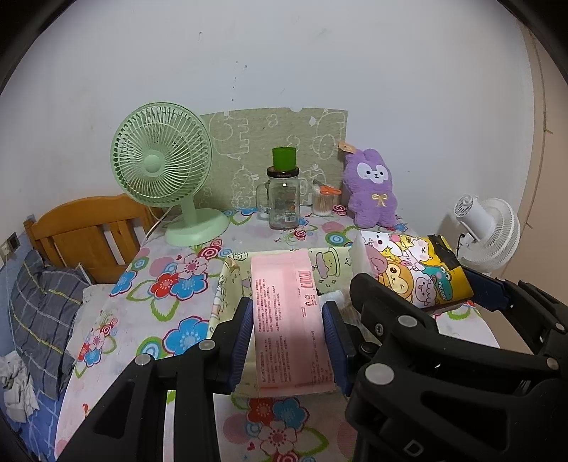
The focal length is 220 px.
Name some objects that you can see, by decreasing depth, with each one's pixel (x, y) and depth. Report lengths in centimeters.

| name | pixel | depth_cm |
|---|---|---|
| cotton swab container | [324, 196] | 54.1 |
| purple plush toy | [372, 201] | 49.6 |
| glass jar mug | [282, 207] | 48.4 |
| green fan | [161, 153] | 31.1 |

